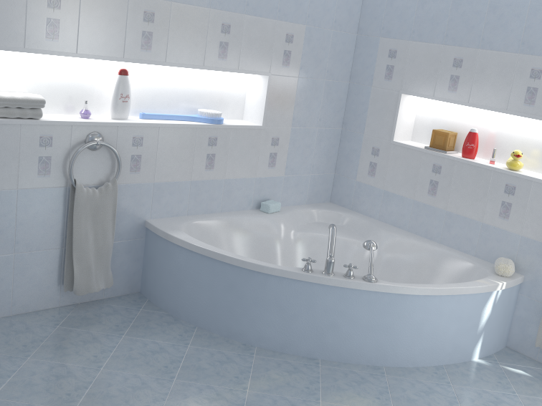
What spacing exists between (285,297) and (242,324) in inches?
11.2

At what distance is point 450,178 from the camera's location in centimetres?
391

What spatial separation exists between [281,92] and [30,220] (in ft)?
5.67

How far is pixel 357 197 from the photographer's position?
4489 millimetres

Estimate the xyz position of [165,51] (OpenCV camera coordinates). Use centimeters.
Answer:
(-57, -82, 345)

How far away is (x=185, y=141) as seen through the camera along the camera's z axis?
369 centimetres

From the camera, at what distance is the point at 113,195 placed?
3.41m

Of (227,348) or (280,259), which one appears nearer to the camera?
(227,348)

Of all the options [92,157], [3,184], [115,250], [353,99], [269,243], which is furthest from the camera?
[353,99]

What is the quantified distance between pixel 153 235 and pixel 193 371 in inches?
36.0

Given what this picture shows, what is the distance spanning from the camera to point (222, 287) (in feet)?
10.9

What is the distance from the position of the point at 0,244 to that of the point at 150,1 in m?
1.44

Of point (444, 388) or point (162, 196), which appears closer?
point (444, 388)

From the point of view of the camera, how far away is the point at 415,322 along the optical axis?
3240mm

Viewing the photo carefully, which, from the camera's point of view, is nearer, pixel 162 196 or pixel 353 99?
pixel 162 196

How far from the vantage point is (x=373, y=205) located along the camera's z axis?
4.39 metres

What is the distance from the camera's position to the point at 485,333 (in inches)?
137

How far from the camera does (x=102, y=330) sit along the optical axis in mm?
3265

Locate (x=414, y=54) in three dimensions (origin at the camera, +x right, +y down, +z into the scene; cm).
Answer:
(92, -96, 405)

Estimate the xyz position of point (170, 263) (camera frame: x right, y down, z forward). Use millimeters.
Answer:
(-546, 329, 3507)

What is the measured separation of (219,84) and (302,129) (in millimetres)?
672

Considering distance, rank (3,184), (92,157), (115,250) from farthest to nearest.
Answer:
1. (115,250)
2. (92,157)
3. (3,184)

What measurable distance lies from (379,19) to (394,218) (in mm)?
1342
